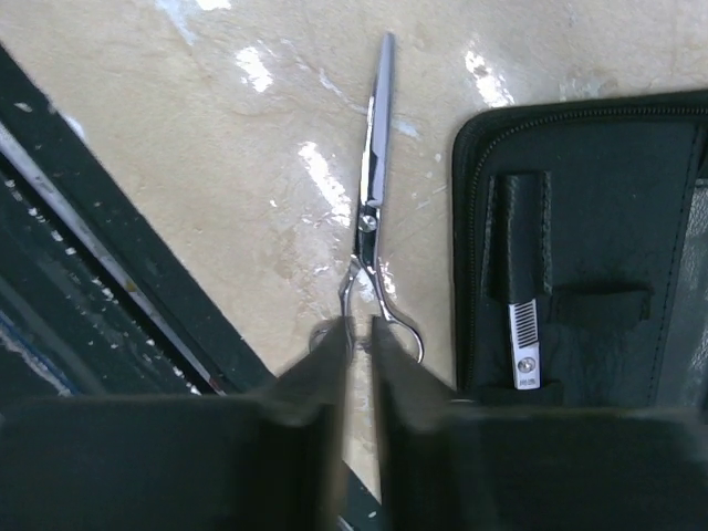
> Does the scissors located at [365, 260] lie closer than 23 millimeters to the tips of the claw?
No
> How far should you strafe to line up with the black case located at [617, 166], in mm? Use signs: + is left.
-97
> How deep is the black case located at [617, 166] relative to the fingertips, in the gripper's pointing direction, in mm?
53
